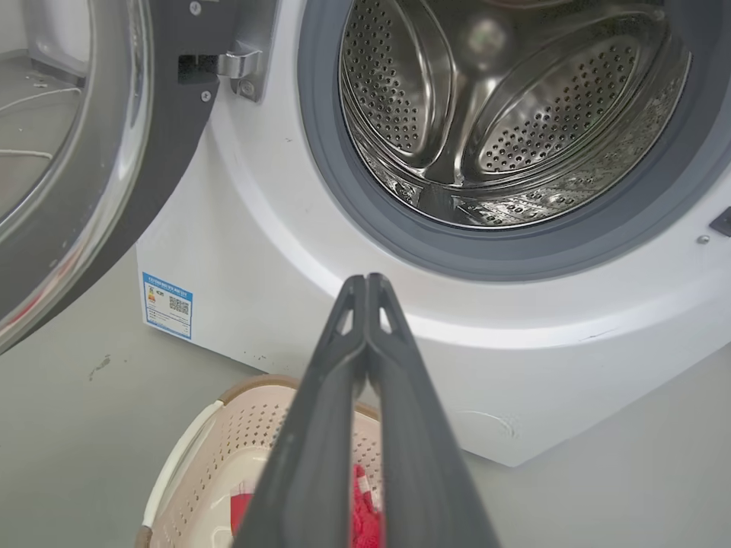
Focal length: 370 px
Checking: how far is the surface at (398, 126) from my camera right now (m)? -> 0.695 m.
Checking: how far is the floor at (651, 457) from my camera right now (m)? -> 0.737 m.
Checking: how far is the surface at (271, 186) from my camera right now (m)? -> 0.378 m.
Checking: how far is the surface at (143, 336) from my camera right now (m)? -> 0.569 m.
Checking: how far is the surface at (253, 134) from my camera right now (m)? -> 0.346 m.
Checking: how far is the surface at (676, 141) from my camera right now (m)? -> 0.294 m.
